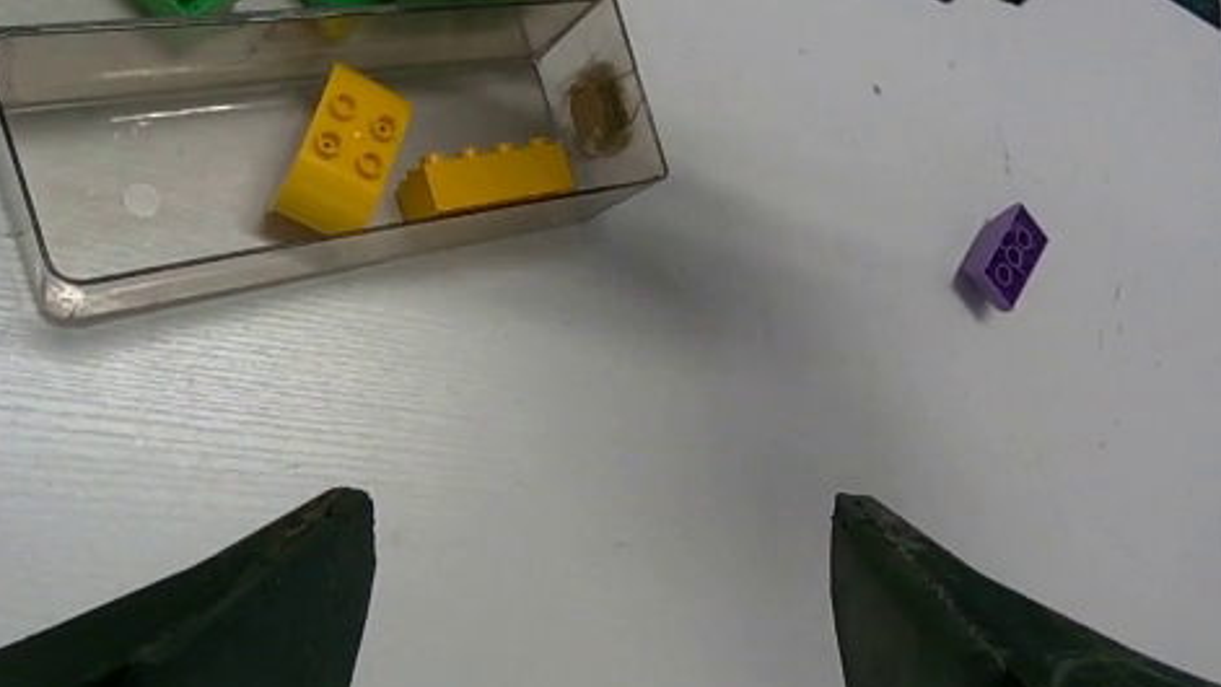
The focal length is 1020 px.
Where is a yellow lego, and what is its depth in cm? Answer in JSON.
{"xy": [346, 159], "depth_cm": 36.7}
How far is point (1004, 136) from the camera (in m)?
0.638
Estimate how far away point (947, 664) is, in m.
0.093
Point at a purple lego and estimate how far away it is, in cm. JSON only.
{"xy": [1001, 263], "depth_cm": 58.4}
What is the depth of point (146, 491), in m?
0.354
